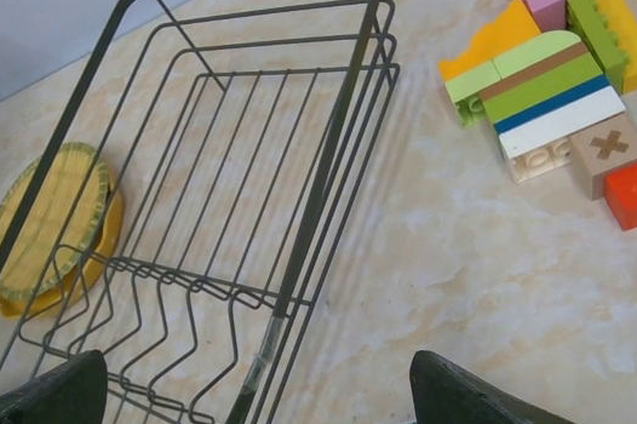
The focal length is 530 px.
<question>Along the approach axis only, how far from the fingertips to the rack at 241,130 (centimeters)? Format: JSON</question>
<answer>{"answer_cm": 34.2}</answer>
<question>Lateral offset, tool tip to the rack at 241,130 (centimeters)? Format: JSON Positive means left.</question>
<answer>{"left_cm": 2.4}</answer>
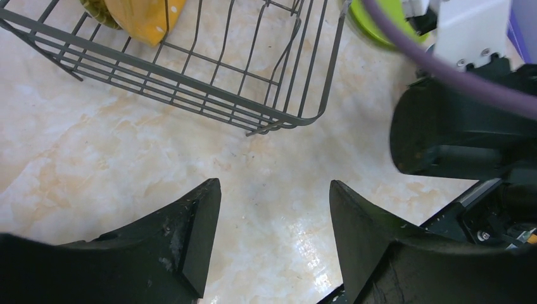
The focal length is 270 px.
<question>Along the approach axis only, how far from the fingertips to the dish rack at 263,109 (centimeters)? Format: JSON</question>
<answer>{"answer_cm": 6.8}</answer>
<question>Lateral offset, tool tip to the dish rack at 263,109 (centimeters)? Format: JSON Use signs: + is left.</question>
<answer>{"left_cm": 0.7}</answer>
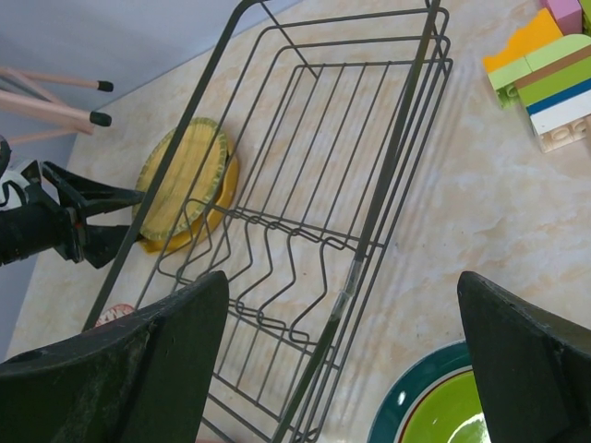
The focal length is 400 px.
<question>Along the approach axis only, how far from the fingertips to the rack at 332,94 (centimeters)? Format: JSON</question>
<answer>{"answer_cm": 34.9}</answer>
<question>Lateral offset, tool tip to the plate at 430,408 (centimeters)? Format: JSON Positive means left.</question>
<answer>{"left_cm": -6.0}</answer>
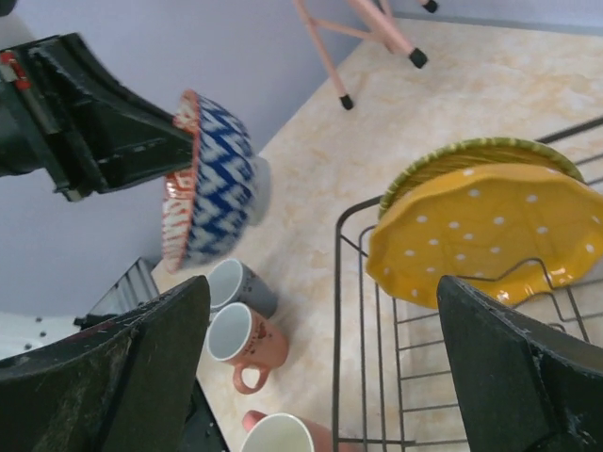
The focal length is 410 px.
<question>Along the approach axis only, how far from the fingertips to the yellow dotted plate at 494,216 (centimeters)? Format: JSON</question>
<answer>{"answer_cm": 13.0}</answer>
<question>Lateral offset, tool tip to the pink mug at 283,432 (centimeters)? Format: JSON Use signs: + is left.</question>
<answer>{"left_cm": 4.3}</answer>
